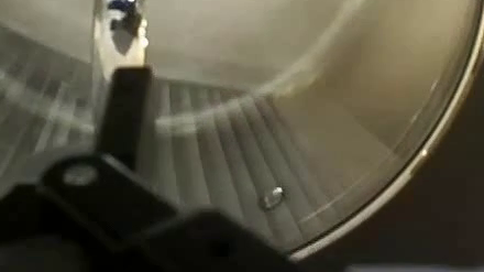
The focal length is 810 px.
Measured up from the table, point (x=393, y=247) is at 0.000 m.
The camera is 0.375 m above the table.
